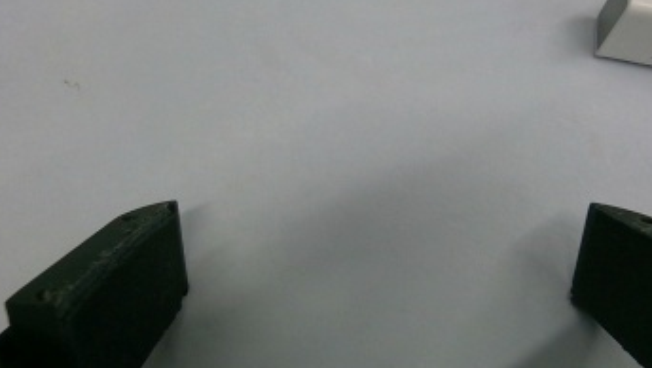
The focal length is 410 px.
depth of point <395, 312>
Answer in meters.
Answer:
Somewhere near 0.099 m.
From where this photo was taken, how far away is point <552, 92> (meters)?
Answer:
0.125 m or so.
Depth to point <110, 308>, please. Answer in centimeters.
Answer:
Roughly 6.5 cm from the viewpoint.
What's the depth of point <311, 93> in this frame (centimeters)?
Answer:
About 13.0 cm from the camera.
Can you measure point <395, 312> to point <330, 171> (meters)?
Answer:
Best guess: 0.042 m.
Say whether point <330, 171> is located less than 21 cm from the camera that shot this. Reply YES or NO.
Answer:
YES
